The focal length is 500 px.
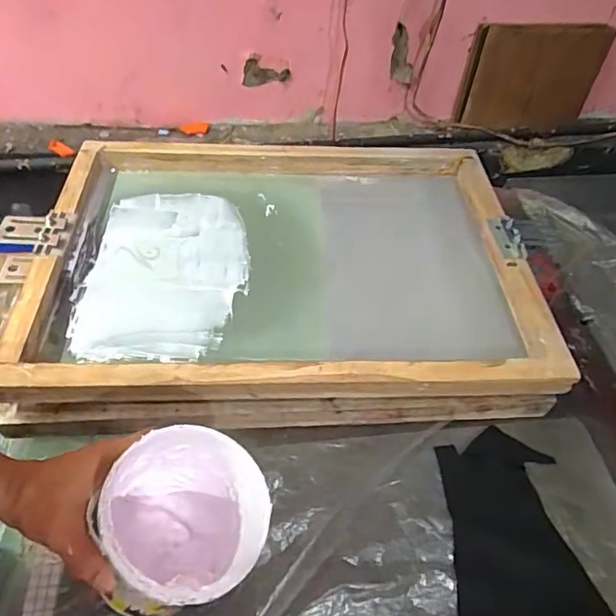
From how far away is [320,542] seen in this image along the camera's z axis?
21.07 inches

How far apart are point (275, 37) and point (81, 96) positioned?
51.7 centimetres

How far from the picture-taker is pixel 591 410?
68.0 centimetres

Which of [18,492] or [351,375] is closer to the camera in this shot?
[18,492]

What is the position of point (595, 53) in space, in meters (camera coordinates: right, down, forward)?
(0.682, -0.605, 1.193)

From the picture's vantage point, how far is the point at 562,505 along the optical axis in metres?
0.596

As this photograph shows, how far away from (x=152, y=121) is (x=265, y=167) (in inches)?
25.07

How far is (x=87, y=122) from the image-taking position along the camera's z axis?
1.278 meters

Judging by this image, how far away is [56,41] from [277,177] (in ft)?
2.402

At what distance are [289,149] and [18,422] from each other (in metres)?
0.561

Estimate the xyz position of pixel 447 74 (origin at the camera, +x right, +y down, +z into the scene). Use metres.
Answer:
(0.337, -0.566, 1.211)

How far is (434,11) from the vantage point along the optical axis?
3.557 ft

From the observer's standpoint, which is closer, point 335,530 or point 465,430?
point 335,530

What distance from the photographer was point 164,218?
30.50 inches

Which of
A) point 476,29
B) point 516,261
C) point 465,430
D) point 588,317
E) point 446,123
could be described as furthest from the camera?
point 446,123

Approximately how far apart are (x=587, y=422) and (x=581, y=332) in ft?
0.488

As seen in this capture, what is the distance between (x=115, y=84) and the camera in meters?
1.251

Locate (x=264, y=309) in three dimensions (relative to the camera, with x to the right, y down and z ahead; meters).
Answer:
(-0.058, 0.002, 0.657)

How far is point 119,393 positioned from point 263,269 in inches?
10.15

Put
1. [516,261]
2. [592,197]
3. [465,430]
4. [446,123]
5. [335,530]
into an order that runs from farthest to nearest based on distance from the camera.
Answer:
[446,123]
[592,197]
[516,261]
[465,430]
[335,530]

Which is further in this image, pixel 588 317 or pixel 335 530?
pixel 588 317

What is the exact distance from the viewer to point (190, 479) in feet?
1.552

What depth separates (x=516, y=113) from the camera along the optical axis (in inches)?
50.92
